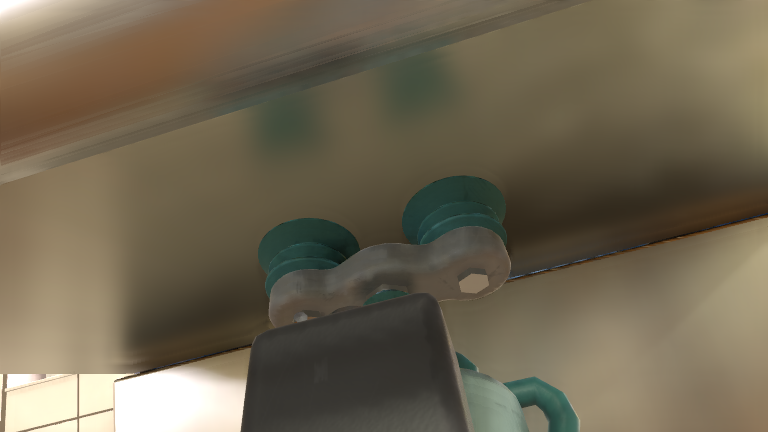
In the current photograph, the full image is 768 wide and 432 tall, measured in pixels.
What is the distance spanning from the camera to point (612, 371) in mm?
355

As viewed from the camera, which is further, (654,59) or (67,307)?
(67,307)

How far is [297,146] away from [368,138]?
20 mm

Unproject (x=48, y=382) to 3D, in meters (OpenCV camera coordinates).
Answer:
(-0.777, 0.386, 1.118)

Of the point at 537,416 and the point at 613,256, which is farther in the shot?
the point at 613,256

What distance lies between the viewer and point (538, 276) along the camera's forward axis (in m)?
0.39

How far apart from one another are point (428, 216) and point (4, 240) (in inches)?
5.16

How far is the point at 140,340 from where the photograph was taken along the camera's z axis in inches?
12.80

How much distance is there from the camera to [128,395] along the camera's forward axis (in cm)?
42.1

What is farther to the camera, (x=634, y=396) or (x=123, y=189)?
(x=634, y=396)

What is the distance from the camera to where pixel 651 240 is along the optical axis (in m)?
0.39

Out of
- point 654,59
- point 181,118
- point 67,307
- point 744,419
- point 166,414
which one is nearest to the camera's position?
point 181,118

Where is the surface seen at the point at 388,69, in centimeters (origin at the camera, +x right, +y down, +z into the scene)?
(0.1, -3.4, 11.2)

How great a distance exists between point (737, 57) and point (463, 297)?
0.353 feet

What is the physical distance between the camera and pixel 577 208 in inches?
10.09

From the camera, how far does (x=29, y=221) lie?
142 mm

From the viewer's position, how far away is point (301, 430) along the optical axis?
0.07 meters

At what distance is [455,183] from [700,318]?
31.2 cm

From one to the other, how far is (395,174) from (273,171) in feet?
0.14

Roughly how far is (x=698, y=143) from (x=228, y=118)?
7.53 inches

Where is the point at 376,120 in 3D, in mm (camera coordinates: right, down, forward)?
(-2, -26, 132)

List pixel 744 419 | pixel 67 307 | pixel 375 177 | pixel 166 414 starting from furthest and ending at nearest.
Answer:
pixel 166 414 → pixel 744 419 → pixel 67 307 → pixel 375 177

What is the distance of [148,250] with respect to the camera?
18.2 cm
